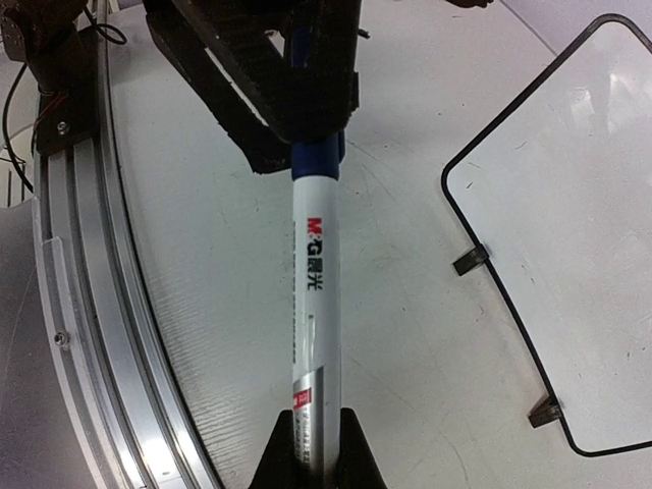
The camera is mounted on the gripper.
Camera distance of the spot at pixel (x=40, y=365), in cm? 20.1 centimeters
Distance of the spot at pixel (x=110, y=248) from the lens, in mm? 249 millimeters
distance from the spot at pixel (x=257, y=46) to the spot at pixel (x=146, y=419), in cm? 24.1 centimeters
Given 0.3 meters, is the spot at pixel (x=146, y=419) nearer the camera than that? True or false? true
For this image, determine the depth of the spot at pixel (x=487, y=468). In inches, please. 9.0 inches
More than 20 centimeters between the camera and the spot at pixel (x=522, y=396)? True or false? true
